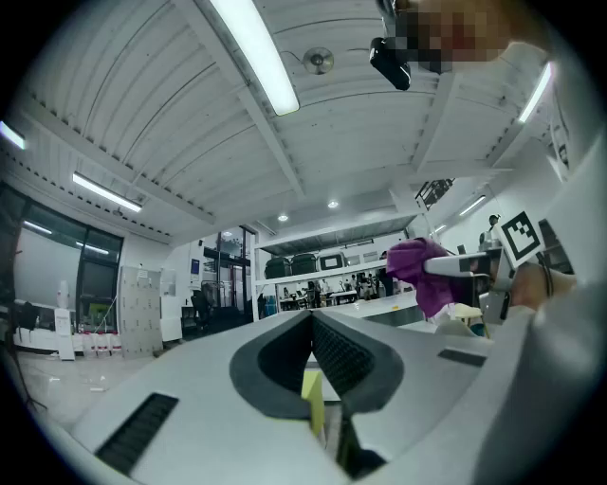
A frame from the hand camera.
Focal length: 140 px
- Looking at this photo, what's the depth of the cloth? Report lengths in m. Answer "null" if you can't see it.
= 0.20
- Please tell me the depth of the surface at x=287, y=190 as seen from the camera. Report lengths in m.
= 2.36
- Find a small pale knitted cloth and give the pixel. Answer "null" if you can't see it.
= null
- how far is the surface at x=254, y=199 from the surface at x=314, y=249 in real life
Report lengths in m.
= 1.40
